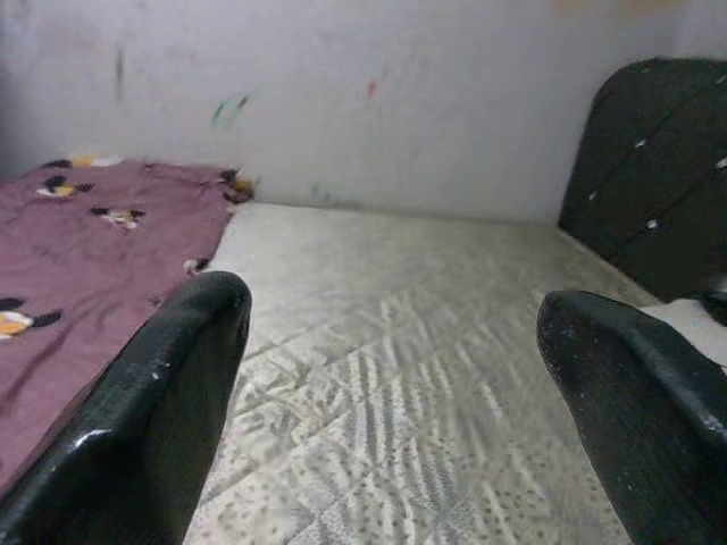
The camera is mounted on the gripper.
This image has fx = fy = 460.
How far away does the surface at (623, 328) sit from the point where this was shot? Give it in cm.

Approx. 7.4 centimetres.

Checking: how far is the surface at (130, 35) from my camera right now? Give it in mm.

Approx. 1256 millimetres.

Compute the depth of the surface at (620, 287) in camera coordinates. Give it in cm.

Approx. 117.8 centimetres.

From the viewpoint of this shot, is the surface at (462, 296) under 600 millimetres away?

Nope.

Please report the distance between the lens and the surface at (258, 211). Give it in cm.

Approx. 137.0 centimetres.

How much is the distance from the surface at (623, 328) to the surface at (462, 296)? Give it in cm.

Approx. 97.1 centimetres.

